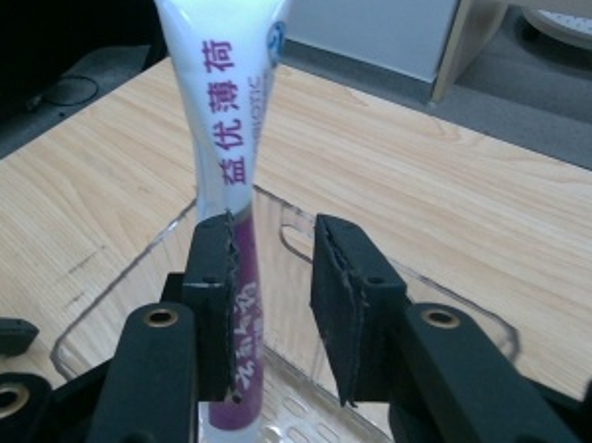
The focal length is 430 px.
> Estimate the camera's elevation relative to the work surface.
229 millimeters.
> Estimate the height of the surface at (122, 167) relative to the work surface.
0 millimeters.
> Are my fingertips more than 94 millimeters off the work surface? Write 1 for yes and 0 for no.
1.
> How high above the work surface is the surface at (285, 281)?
74 millimeters.
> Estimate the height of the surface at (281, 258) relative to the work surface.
87 millimeters.
